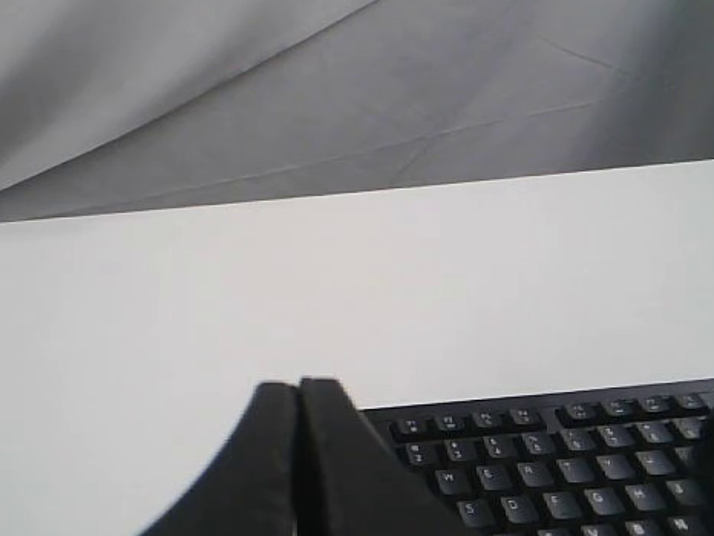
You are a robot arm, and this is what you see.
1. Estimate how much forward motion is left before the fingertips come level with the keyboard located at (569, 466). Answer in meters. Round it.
0.19 meters
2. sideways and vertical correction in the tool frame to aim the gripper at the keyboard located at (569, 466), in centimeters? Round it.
12 centimeters right, 14 centimeters down
